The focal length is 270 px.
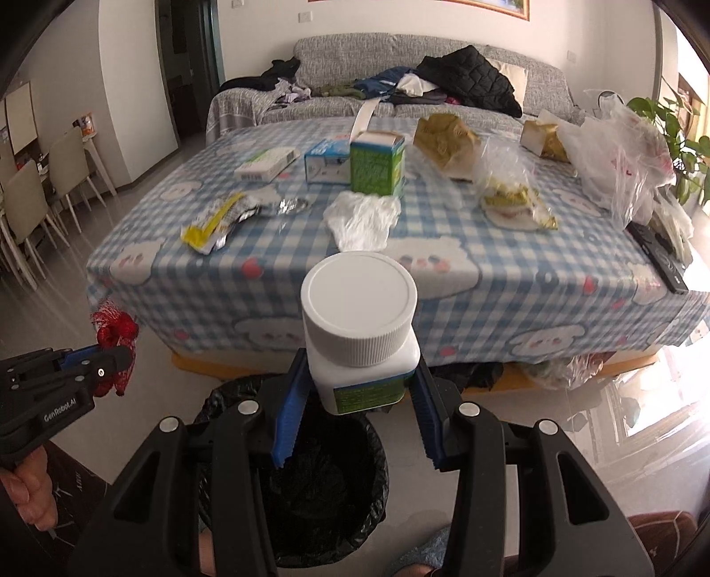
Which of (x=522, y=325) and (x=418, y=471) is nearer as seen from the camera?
(x=522, y=325)

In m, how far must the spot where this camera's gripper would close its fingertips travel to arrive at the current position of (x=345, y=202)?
0.164

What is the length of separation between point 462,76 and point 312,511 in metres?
1.743

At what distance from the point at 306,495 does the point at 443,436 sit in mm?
540

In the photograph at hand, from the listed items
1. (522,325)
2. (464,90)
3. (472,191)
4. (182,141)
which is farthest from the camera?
(182,141)

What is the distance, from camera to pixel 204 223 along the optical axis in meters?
0.261

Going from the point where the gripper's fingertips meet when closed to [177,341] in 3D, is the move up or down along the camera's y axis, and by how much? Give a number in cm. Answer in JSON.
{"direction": "down", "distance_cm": 4.3}

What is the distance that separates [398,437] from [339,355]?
0.543 meters

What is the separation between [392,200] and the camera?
255 millimetres

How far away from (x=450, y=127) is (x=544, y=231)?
192mm

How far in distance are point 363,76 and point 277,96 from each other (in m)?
0.556

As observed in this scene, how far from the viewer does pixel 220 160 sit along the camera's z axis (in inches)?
18.09

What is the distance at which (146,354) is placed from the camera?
0.670 metres

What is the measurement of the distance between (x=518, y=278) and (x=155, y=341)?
38.42 inches

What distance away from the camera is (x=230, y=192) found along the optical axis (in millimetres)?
341

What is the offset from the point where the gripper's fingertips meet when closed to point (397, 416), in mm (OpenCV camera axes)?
(77, 247, 431)

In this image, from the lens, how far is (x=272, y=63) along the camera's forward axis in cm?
139.2

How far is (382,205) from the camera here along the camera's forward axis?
0.246 meters

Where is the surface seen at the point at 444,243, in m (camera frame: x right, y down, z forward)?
(0.078, -0.043, 0.249)

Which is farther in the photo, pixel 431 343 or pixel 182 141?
pixel 182 141

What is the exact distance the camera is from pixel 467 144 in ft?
0.982

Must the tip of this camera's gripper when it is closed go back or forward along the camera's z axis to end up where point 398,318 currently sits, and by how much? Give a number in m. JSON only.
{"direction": "back", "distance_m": 0.050}

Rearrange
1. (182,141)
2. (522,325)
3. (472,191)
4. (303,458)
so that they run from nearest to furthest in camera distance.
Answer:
(522,325) < (472,191) < (303,458) < (182,141)

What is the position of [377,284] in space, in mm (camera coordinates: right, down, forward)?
(5, -1, 87)

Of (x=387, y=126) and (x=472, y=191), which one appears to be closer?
(x=472, y=191)

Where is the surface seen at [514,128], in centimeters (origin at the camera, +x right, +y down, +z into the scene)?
(71.6, -75.8, 97.9)

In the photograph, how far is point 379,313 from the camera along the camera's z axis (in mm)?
80
